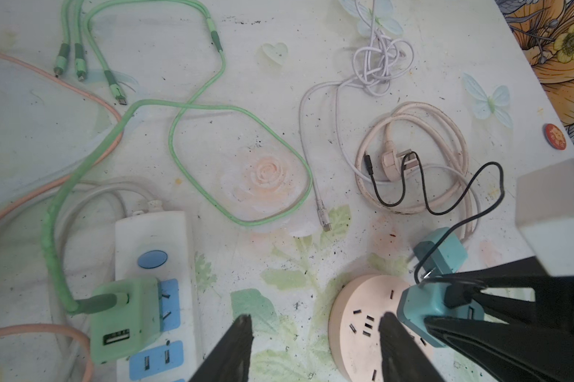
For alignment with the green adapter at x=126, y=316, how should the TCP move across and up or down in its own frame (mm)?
Shift 109 mm left and 39 mm down.
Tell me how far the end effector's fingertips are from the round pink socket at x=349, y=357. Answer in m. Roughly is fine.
Close to 0.15 m.
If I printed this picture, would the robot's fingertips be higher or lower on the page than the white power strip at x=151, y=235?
In the picture, the robot's fingertips appear lower than the white power strip at x=151, y=235.
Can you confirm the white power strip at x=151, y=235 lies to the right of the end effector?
No.
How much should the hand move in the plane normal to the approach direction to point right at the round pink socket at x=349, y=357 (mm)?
Go 30 mm right and 133 mm down.
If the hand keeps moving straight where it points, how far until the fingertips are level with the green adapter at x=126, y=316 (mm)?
Close to 37 mm.
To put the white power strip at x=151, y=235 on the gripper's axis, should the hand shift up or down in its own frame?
Move down.
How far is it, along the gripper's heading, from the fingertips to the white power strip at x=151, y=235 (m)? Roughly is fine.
0.10 m along the approach axis.
